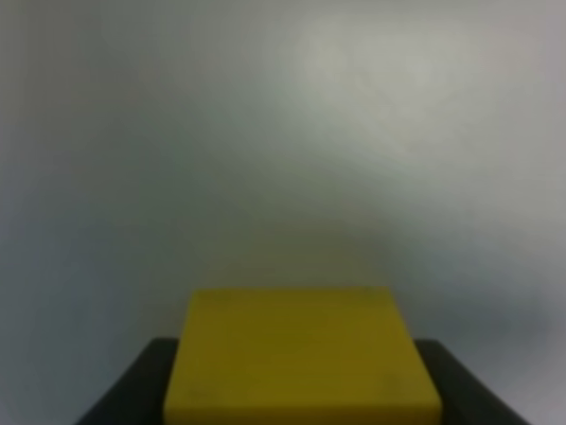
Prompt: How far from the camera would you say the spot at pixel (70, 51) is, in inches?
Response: That's 4.4in.

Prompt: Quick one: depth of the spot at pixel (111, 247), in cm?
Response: The depth is 12.7cm.

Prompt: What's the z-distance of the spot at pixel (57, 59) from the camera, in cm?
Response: I'd estimate 11.3cm.

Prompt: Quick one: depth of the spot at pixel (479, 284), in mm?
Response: 133mm from the camera.

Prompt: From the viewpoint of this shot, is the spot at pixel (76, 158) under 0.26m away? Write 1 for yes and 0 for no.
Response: 1

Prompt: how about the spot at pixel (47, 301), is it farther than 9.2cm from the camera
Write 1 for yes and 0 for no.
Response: 1

